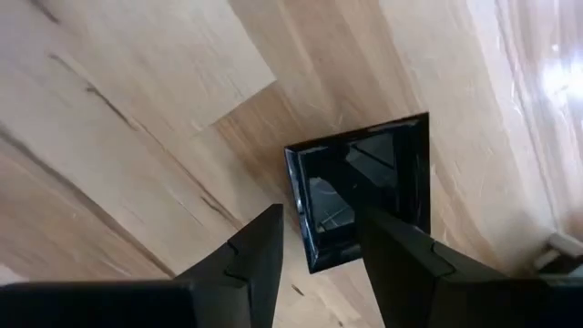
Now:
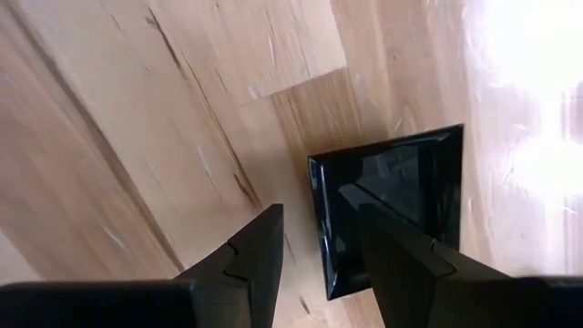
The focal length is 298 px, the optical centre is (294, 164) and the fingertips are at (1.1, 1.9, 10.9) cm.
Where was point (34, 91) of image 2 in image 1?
[17, 173]
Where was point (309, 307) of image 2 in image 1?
[302, 291]
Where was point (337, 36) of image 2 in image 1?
[259, 57]
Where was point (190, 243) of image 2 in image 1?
[181, 259]
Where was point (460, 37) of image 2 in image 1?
[383, 23]
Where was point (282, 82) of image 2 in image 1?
[221, 110]
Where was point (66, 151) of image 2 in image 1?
[59, 213]
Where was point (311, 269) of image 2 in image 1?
[294, 255]
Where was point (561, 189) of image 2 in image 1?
[528, 137]
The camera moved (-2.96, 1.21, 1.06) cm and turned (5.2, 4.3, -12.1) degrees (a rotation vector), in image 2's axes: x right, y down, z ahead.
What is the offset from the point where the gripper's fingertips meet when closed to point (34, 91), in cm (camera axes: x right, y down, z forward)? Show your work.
Match in image 1: (17, 173)
Lens distortion: small
Without the rotation = (17, 173) rotated by (-5.2, -4.3, 12.1) degrees = (-25, 136)
Parallax in x = -25 - 34 = -59 px
Pixels from centre = -25 - 294 = -319 px
Depth = (focal length * move right - pixels from centre * move ahead) / parallax = (298 * (-2.96) - (-319) * 1.06) / (-59) = (-882.08 - (-338.14)) / (-59) = -543.94 / (-59) = 9.2 cm
Right of the camera: about -8.2 cm
Down from the camera: about -2.3 cm
From the fingertips = (right, down, depth) - fingertips = (-8.2, -2.3, 9.2) - (1.1, 1.9, 10.9) = (-9.3, -4.2, -1.7) cm
Between the fingers? no
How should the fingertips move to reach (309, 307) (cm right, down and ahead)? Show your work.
Match in image 1: (302, 291)
Lens distortion: small
Without the rotation = (302, 291) rotated by (-5.2, -4.3, 12.1) degrees = (249, 321)
Parallax in x = 249 - 309 = -60 px
Pixels from centre = 249 - 294 = -45 px
Depth = (focal length * move right - pixels from centre * move ahead) / parallax = (298 * (-2.96) - (-45) * 1.06) / (-60) = (-882.08 - (-47.7)) / (-60) = -834.38 / (-60) = 13.9 cm
Right of the camera = (x - centre x) * depth / focal length = (309 - 294) * 13.9 / 298 = 0.7 cm
Down from the camera = (y - centre y) * depth / focal length = (307 - 164) * 13.9 / 298 = 6.7 cm
From the fingertips = (right, down, depth) - fingertips = (0.7, 6.7, 13.9) - (1.1, 1.9, 10.9) = (-0.4, 4.8, 3.0) cm
Between the fingers? no
